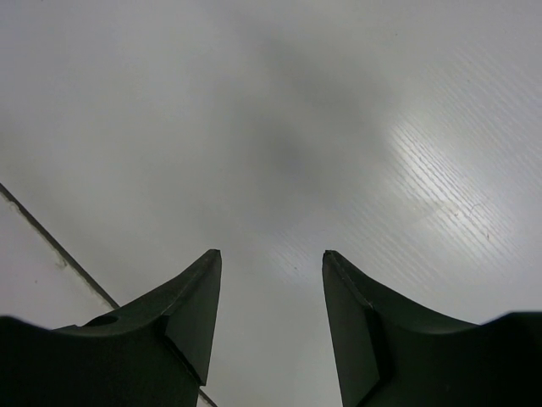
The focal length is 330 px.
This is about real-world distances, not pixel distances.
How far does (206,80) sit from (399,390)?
296mm

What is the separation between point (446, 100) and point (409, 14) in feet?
0.232

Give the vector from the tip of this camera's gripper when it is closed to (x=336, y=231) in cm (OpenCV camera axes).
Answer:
(5.7, 0.0, 15.4)

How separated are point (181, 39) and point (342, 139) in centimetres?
17.1

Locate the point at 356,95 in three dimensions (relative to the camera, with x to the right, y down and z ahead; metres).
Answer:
(0.065, -0.092, 0.273)

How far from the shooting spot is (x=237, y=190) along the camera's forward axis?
319 mm

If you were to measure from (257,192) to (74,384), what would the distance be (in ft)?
0.891

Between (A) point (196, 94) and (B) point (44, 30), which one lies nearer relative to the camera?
(A) point (196, 94)

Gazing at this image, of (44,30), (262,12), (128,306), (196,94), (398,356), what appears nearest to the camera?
(398,356)

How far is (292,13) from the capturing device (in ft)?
0.889

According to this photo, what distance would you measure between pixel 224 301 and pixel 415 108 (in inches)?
10.15

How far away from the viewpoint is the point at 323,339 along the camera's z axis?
33.2 centimetres

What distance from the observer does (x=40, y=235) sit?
392 mm

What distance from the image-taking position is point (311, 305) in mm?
326

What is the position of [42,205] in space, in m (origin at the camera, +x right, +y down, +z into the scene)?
(-0.275, -0.003, 0.387)

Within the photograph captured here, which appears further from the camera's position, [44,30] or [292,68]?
[44,30]

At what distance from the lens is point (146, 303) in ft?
0.285

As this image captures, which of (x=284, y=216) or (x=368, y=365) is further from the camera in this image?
(x=284, y=216)

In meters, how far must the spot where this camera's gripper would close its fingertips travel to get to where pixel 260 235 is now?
0.175

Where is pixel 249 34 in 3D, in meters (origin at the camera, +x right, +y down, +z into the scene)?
(-0.024, -0.148, 0.283)

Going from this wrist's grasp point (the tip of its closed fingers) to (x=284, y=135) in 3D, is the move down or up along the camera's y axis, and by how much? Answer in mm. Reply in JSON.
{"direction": "up", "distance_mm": 86}

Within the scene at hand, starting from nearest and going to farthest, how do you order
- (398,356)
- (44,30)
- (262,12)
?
(398,356) < (262,12) < (44,30)

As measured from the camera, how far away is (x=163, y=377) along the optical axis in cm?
7.2

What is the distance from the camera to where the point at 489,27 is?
239 millimetres

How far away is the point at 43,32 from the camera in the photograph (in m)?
0.334

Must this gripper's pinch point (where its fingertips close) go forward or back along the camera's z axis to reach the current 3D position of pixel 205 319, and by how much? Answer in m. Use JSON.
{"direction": "back", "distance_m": 0.035}

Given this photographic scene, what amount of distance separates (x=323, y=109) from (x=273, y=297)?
0.609ft
